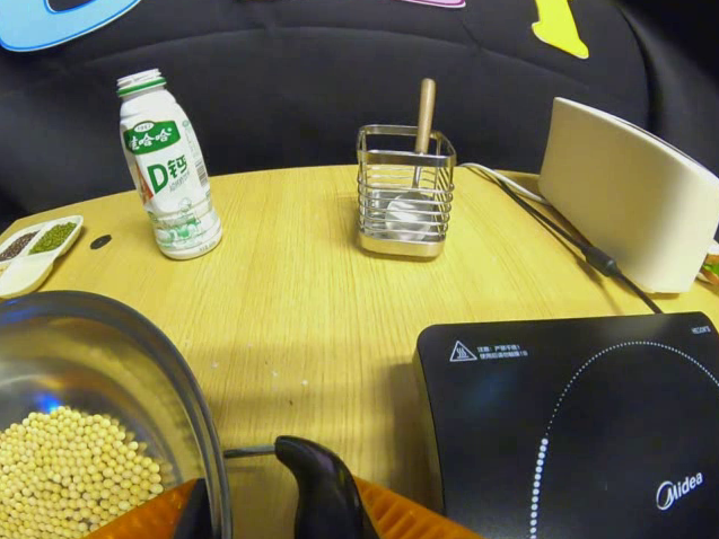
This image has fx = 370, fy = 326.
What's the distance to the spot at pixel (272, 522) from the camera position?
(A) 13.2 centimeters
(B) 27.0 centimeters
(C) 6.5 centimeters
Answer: A
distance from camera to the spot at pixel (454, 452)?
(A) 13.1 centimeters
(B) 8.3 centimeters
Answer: A
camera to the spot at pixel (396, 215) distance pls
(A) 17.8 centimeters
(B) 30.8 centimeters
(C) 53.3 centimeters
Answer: B
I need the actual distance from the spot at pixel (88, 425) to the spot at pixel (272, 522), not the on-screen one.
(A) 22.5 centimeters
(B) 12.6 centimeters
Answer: B
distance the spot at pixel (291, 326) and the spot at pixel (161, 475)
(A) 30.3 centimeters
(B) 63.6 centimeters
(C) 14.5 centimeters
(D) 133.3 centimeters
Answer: C
